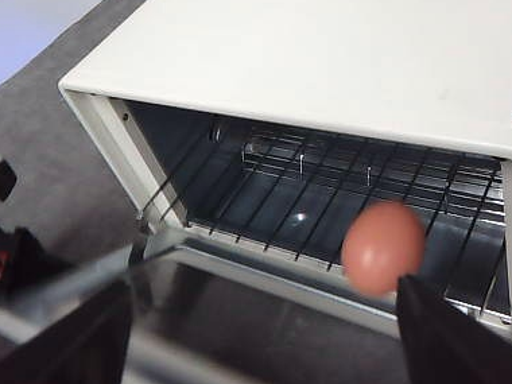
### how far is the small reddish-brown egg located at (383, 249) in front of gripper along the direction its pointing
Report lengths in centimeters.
20.5 centimeters

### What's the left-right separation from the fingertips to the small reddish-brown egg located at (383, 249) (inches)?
2.7 inches to the right

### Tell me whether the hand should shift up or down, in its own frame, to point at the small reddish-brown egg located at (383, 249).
down

